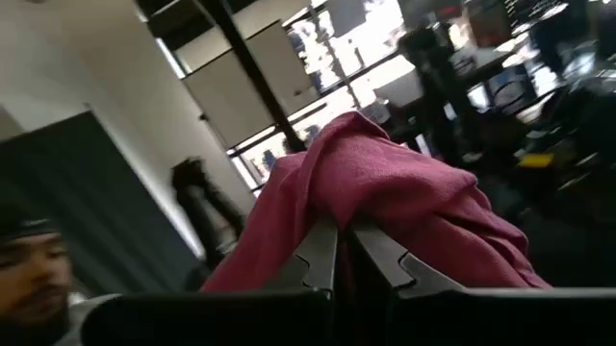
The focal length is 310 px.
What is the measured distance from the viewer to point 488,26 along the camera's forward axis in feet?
7.013

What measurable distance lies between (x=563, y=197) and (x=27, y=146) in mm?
2250

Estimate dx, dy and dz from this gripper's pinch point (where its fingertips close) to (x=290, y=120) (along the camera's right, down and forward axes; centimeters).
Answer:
(-7.0, -15.2, 68.0)

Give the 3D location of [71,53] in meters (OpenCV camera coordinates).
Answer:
(-2.063, -1.026, 2.626)

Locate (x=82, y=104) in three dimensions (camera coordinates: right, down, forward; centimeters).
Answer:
(-187.6, -56.3, 250.0)

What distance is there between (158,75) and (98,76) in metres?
0.534

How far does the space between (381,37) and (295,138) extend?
286.8 centimetres

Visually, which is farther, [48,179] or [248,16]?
[248,16]

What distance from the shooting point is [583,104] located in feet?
2.082

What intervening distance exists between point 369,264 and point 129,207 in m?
2.362

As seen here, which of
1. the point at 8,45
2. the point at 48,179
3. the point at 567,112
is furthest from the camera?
the point at 8,45

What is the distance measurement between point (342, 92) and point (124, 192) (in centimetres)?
226.1

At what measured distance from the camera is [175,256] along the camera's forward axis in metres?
2.282

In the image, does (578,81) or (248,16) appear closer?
(578,81)

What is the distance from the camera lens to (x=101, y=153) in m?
2.037

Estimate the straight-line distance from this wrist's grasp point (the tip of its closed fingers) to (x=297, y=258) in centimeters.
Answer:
4.0

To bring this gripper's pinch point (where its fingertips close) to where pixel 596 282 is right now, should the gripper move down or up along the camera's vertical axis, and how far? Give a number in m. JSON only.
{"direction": "down", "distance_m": 0.134}

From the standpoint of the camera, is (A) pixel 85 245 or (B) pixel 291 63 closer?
(A) pixel 85 245

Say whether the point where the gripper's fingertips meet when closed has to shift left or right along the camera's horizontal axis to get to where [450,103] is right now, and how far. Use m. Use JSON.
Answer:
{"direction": "right", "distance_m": 0.263}

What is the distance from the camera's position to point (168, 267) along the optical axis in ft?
7.148

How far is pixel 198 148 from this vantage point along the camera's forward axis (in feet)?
10.528

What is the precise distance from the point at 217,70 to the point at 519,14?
8.808 feet

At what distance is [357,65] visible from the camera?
328.6 centimetres

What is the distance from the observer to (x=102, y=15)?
2.787 meters

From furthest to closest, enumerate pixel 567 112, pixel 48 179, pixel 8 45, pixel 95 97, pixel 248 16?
pixel 248 16 → pixel 95 97 → pixel 8 45 → pixel 48 179 → pixel 567 112

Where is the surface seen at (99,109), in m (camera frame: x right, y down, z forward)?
(-1.844, -0.556, 2.659)

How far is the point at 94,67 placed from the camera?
2881 millimetres
